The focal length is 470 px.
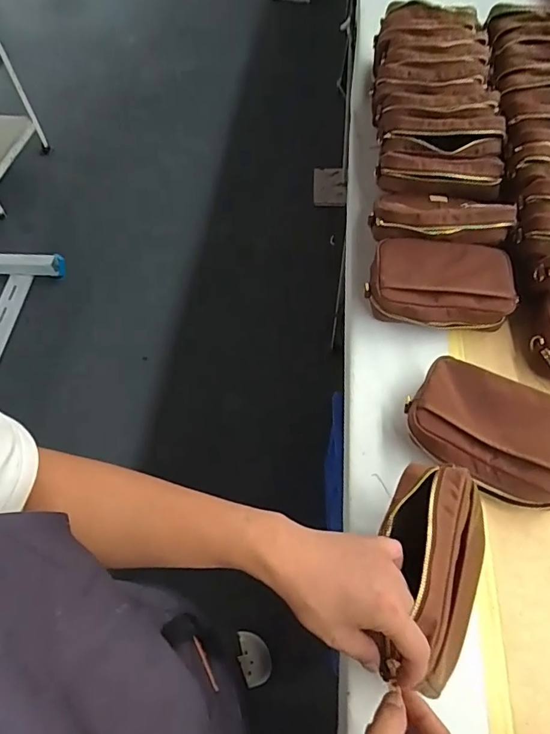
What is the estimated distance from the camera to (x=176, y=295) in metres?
1.738

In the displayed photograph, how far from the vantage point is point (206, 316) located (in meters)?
1.763

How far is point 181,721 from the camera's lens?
0.289m

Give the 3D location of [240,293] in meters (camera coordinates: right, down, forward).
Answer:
(-0.127, -0.270, 1.740)

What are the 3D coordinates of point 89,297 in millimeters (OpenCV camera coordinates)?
(-674, -252, 1716)

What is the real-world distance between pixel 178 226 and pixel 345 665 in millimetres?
1467

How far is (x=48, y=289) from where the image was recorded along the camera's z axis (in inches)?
65.42

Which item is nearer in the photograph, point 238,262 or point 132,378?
point 238,262

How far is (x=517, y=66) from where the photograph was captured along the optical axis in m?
0.781

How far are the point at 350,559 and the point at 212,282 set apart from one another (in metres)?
1.445

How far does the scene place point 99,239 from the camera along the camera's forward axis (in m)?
1.588

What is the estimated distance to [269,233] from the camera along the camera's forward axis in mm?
1804

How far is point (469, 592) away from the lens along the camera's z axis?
0.465 m

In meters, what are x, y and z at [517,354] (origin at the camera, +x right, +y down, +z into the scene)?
(0.335, -0.017, 0.653)

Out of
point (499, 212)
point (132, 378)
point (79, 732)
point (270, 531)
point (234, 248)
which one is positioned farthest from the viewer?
point (132, 378)

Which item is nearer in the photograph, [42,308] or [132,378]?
[42,308]

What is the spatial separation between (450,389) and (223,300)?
1.284 meters

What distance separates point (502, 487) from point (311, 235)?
4.581ft

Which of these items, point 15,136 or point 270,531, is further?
point 15,136

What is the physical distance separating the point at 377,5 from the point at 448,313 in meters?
1.052

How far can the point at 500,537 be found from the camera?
517mm

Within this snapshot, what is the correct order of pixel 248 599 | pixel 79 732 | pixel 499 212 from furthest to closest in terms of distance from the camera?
pixel 248 599, pixel 499 212, pixel 79 732

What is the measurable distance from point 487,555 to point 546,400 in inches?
7.27
